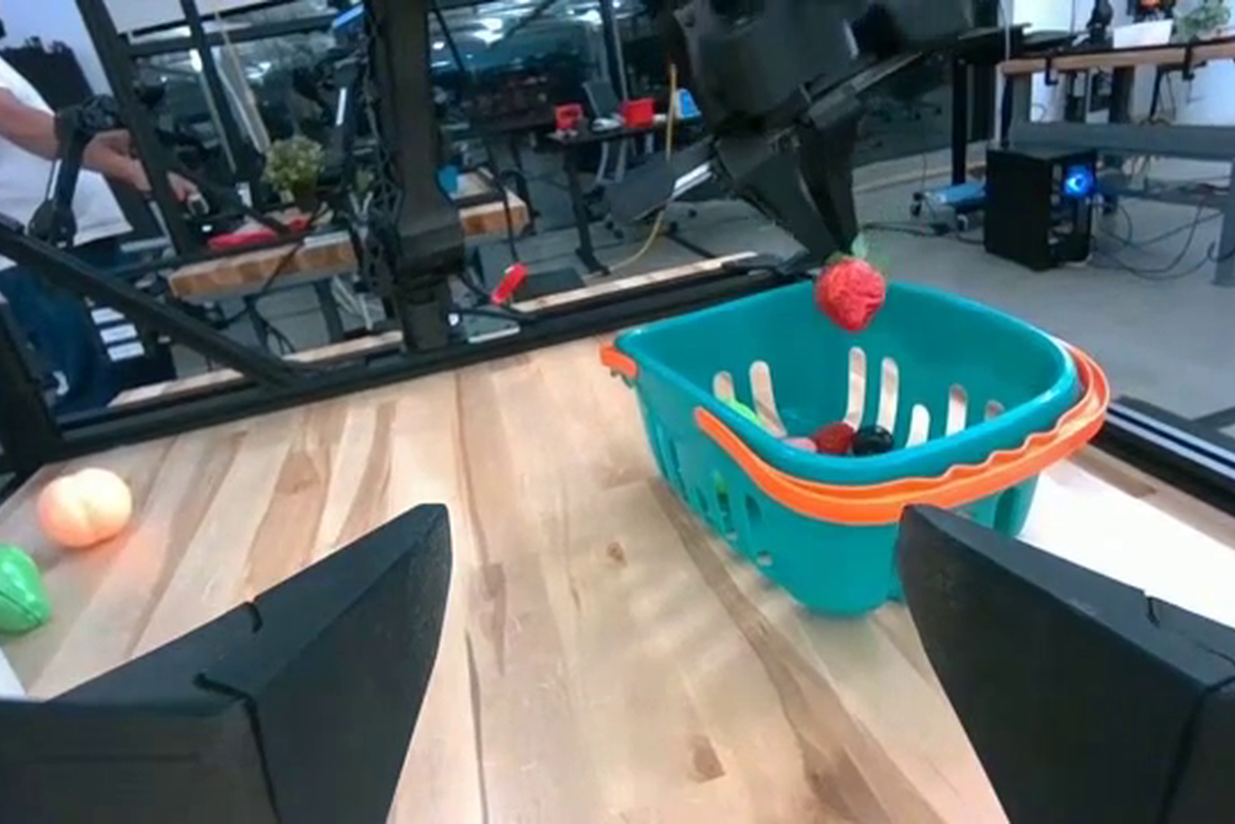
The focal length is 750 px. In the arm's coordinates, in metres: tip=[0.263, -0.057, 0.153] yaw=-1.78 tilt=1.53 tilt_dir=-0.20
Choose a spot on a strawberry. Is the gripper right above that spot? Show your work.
Strawberry: pixel (854, 291)
Going straight down, the gripper lands: below the picture
Offset right in the picture ≈ 0.088 m
Offset up in the picture ≈ 0.239 m
Picture right, in the arm's axes = (cos(yaw), sin(yaw)) = (cos(-1.78), sin(-1.78)) = (-0.208, -0.978)
Picture up, in the arm's axes = (-sin(yaw), cos(yaw)) = (0.978, -0.208)
Move = offset right × picture right + offset up × picture up = 0.088 × (-0.208, -0.978) + 0.239 × (0.978, -0.208) = (0.215, -0.136) m
Goal = tip + move = (0.263, -0.057) + (0.215, -0.136) = (0.478, -0.193) m
Length of the move = √(0.215² + (-0.136)²) = 0.254 m
Lined up (within 0.02 m)? 0.254 ≥ 0.02, so no
